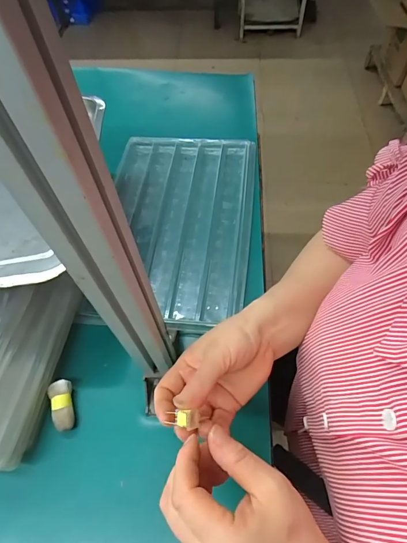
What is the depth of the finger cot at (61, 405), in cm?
37.0
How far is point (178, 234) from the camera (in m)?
0.487
